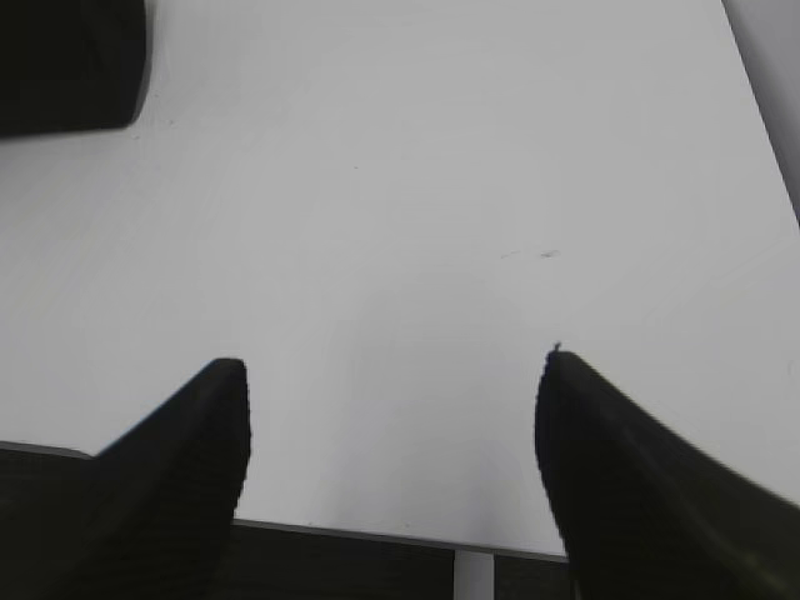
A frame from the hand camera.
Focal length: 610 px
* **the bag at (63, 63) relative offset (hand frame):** 197 mm left, then 36 mm up, then 302 mm forward
